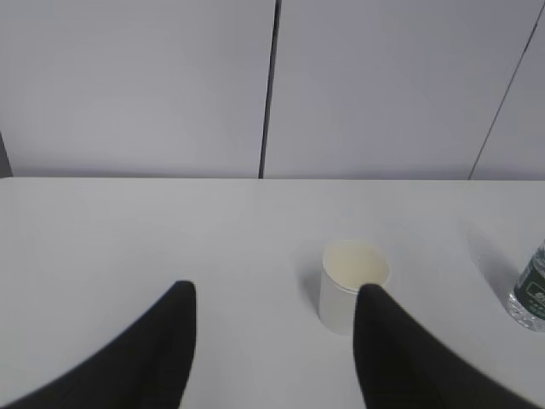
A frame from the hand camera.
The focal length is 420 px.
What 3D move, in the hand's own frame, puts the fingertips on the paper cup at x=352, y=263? Right: 0.086 m; down: 0.175 m; forward: 0.313 m.
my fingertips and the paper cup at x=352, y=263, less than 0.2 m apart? No.
